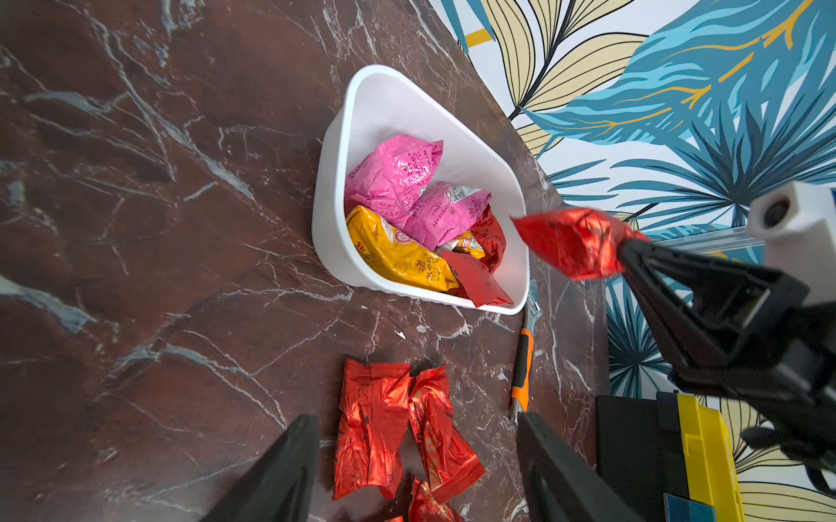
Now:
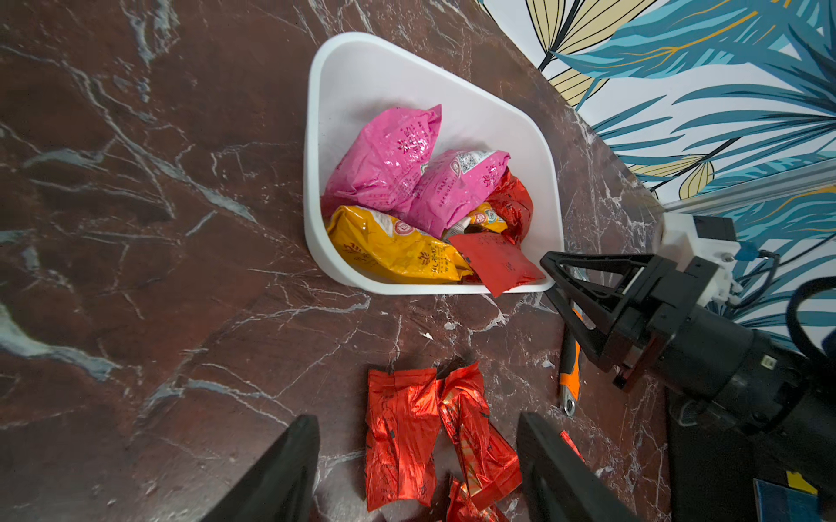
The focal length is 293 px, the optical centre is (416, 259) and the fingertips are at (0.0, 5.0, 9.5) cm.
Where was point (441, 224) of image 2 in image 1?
[434, 241]
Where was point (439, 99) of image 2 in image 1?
[441, 135]
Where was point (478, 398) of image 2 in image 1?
[443, 399]
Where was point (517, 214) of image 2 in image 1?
[495, 246]
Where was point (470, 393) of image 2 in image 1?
[437, 393]
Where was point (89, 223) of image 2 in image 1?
[86, 169]
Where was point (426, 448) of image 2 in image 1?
[396, 437]
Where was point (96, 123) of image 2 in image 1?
[108, 75]
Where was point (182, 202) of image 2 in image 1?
[184, 168]
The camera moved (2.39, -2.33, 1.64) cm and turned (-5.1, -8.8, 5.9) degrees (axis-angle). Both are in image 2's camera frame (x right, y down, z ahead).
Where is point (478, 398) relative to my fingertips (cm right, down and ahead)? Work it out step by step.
In image 1: (443, 399)
Lens distortion: small
Corrected for the turn = (443, 399) rotated by (5.1, 8.8, -5.9) degrees = (500, 366)
Shift in y = 366 - 398 = -32 px
Pixels from centre = 366 - 259 = 107 px
Depth = (focal length * move down - pixels from centre * move ahead) / shift = (293 * (-2.33) - 107 * 1.64) / (-32) = (-682.69 - 175.48) / (-32) = -858.17 / (-32) = 26.8 cm
Right of the camera ≈ 5.6 cm
Down from the camera ≈ 11.9 cm
Offset = (right, down, depth) - fingertips = (5.6, 11.9, 26.8) - (0.0, 5.0, 9.5) = (5.6, 6.9, 17.3) cm
Between the fingers? no
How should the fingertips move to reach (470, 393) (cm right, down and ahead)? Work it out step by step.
In image 1: (437, 393)
Lens distortion: small
Corrected for the turn = (437, 393) rotated by (5.1, 8.8, -5.9) degrees = (494, 361)
Shift in y = 361 - 393 = -32 px
Pixels from centre = 361 - 259 = 102 px
Depth = (focal length * move down - pixels from centre * move ahead) / shift = (293 * (-2.33) - 102 * 1.64) / (-32) = (-682.69 - 167.28) / (-32) = -849.97 / (-32) = 26.6 cm
Right of the camera ≈ 4.9 cm
Down from the camera ≈ 11.4 cm
Offset = (right, down, depth) - fingertips = (4.9, 11.4, 26.6) - (0.0, 5.0, 9.5) = (4.9, 6.4, 17.1) cm
Between the fingers? no
